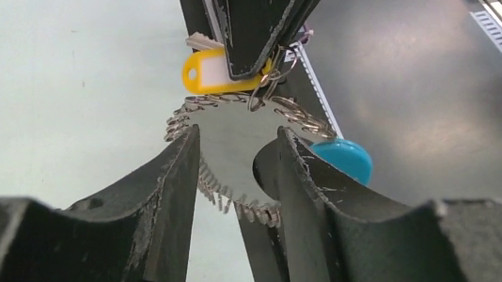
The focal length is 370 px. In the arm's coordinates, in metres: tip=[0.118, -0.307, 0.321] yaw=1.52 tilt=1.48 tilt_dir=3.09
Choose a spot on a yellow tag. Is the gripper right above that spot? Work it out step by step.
Yellow tag: pixel (205, 75)
Where the gripper would land: (230, 189)
Offset right in the picture ~ -0.015 m
Offset up in the picture ~ 0.040 m
Picture right, in the arm's axes = (cos(yaw), sin(yaw)) = (cos(1.52), sin(1.52)) = (0.051, 0.999)
Picture up, in the arm's axes = (-sin(yaw), cos(yaw)) = (-0.999, 0.051)
Move = offset right * picture right + offset up * picture up = -0.015 * (0.051, 0.999) + 0.040 * (-0.999, 0.051) = (-0.041, -0.013) m
Goal = tip + move = (0.118, -0.307) + (-0.041, -0.013) = (0.077, -0.320) m
Distance to move = sqrt((-0.041)**2 + (-0.013)**2) = 0.043 m
Lined up (within 0.02 m)? 0.043 >= 0.02, so no
